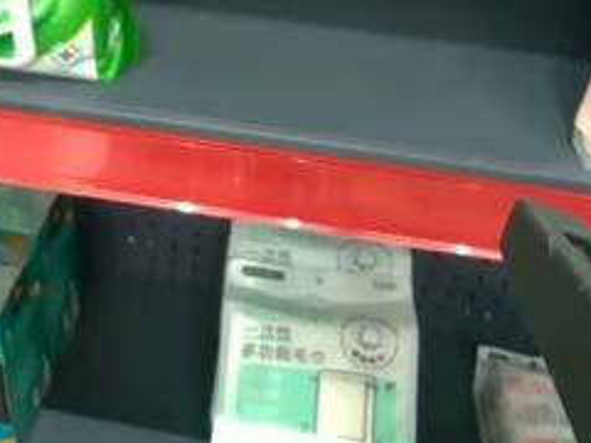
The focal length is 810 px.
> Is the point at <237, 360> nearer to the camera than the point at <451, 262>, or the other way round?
The point at <237, 360>.
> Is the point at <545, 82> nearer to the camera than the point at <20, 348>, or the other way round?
The point at <545, 82>.
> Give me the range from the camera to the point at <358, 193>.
41.6 cm.
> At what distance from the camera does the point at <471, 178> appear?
42.2 cm.
